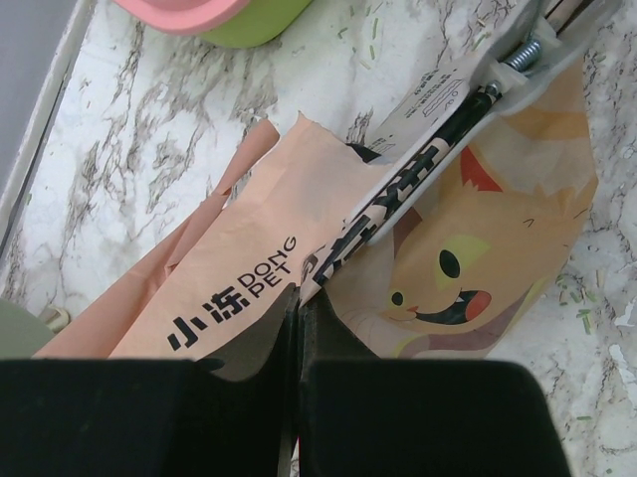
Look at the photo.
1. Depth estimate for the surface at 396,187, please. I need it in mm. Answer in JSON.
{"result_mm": 119}
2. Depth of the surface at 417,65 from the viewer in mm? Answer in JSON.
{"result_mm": 278}
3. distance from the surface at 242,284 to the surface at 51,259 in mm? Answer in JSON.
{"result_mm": 350}
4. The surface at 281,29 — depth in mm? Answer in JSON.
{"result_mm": 307}
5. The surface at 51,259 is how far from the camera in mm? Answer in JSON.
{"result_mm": 402}
